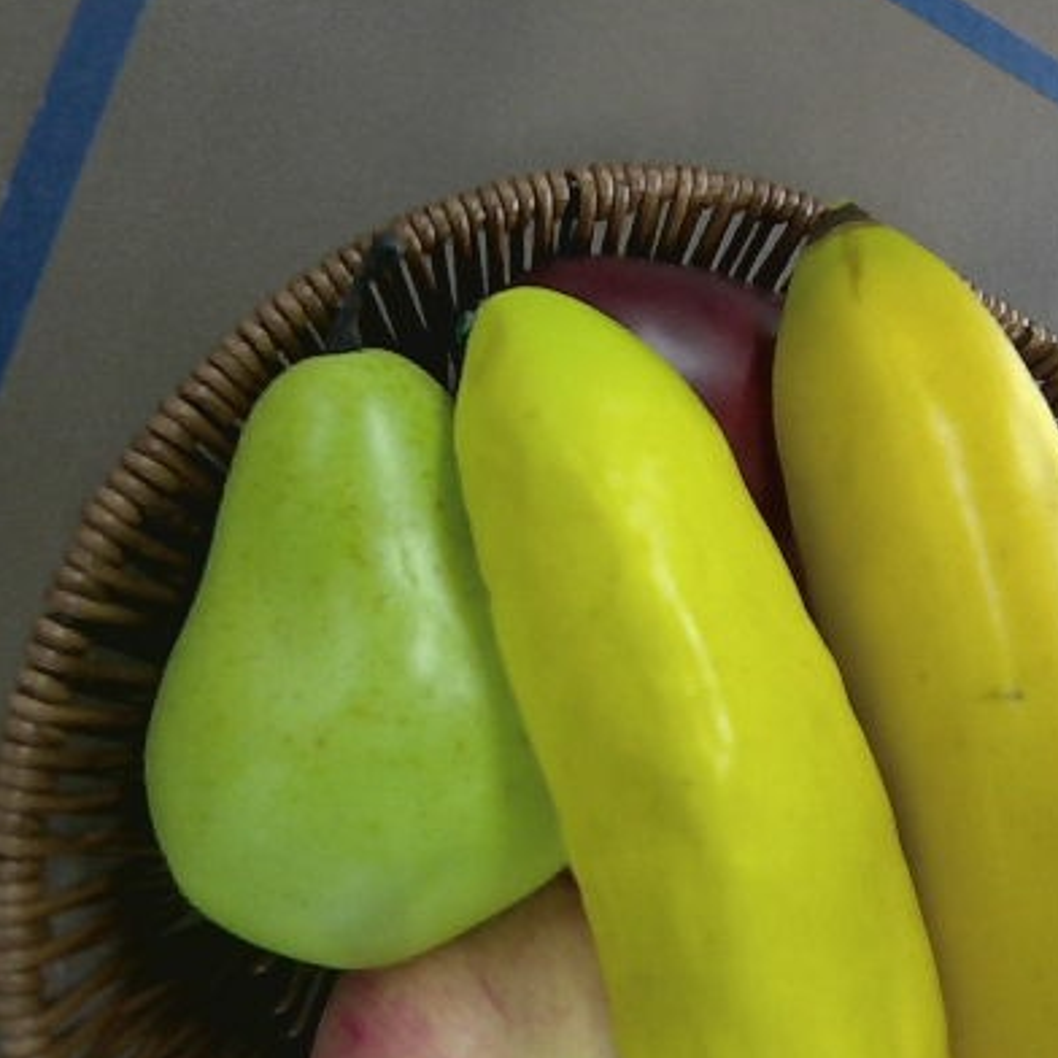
Side to side, the width of the green pear near (349, 808) is about 5.1 centimeters.
End to end, the green pear near (349, 808) spans about 8.2 centimeters.
Measured point to point, the basket near (152, 1037) and the ridged yellow-green fruit near (972, 622) are 14.5 centimeters apart.
The distance between the lens and the basket near (152, 1037) is 20.1 centimeters.
